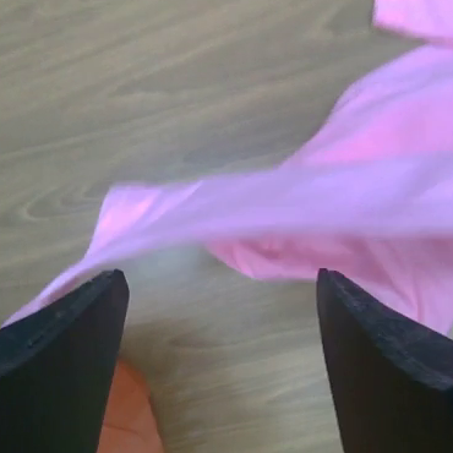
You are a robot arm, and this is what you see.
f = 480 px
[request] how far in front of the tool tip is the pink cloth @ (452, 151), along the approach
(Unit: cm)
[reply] 18.9 centimetres
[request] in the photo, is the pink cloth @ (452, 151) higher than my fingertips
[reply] yes
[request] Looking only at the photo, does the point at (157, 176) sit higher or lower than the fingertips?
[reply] higher
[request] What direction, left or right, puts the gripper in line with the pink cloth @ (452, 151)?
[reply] right
